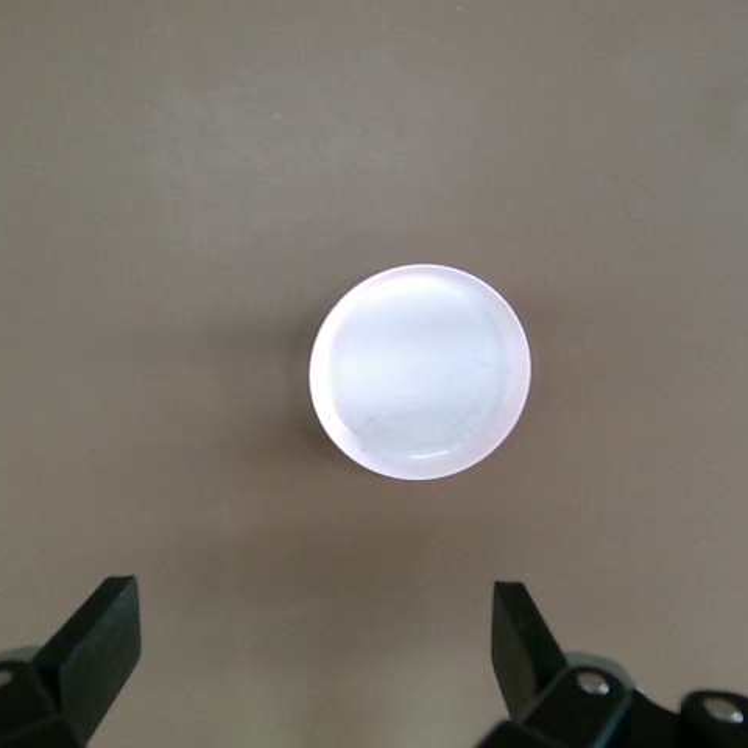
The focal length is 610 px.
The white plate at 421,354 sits 0.516 meters from the camera.
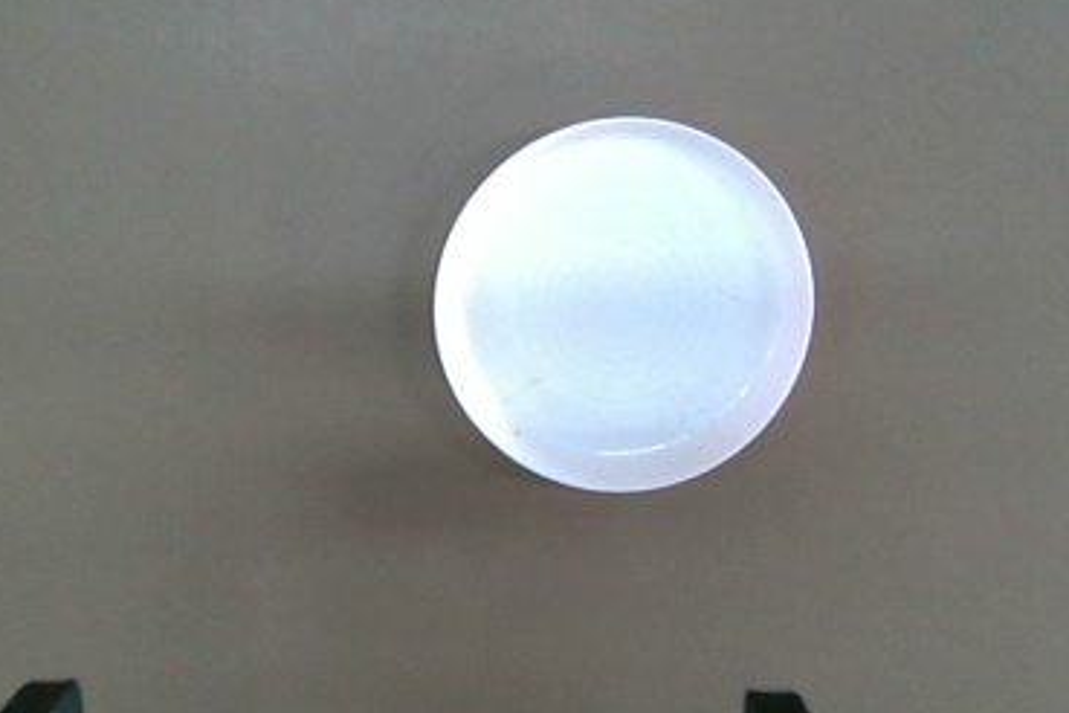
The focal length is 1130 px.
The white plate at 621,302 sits 0.561 meters from the camera.
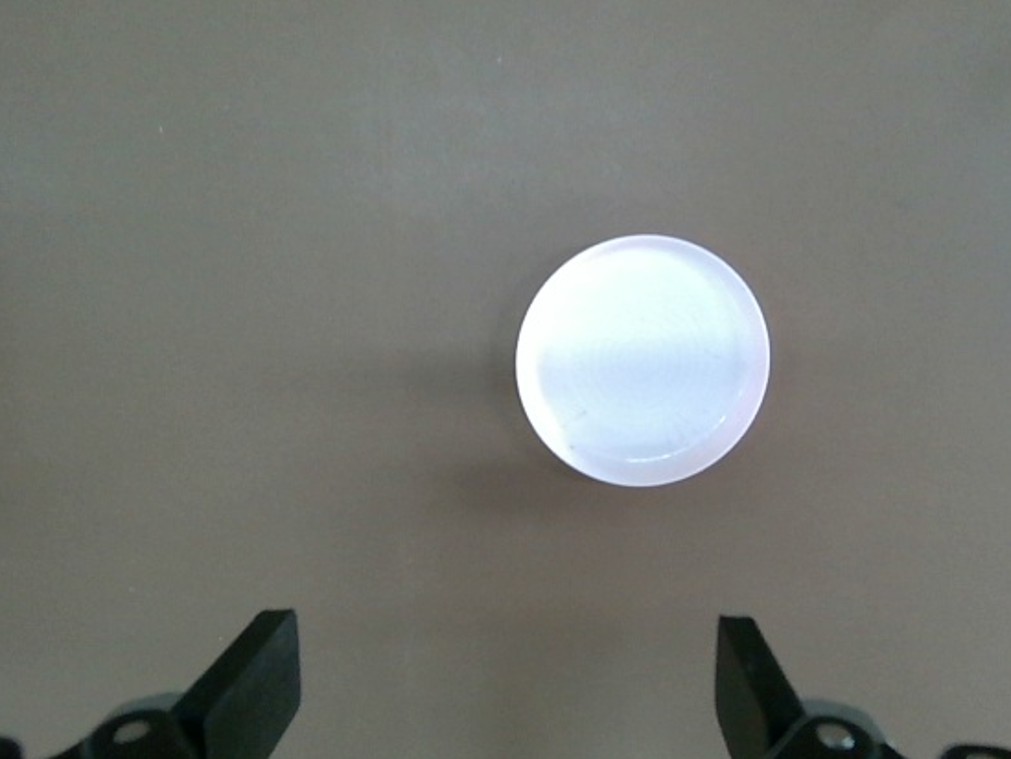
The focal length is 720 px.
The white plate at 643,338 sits 0.531 meters from the camera.
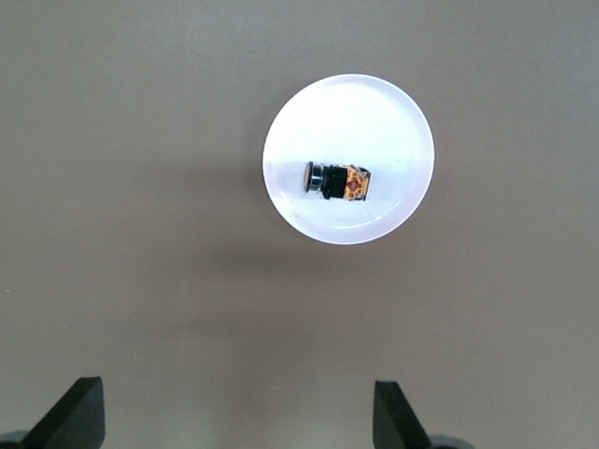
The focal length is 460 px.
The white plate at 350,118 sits 0.500 meters from the camera.
